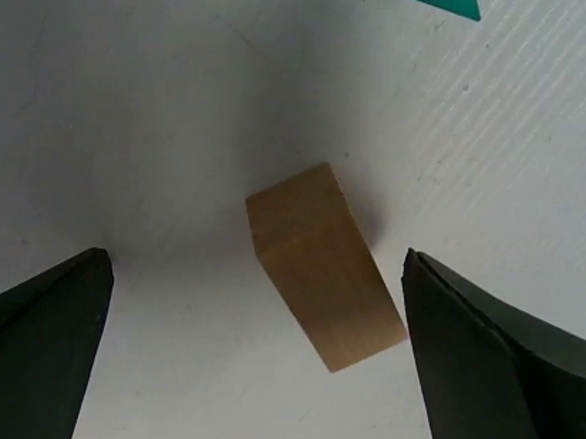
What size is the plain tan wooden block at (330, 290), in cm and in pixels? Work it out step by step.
Real size: about 5.4 cm
Opposite edges: (281, 183), (362, 359)
Size in the image = sqrt((362 - 281)^2 + (359 - 183)^2) = 194 px
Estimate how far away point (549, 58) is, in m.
0.141
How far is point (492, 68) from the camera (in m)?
0.140
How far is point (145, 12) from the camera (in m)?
0.119
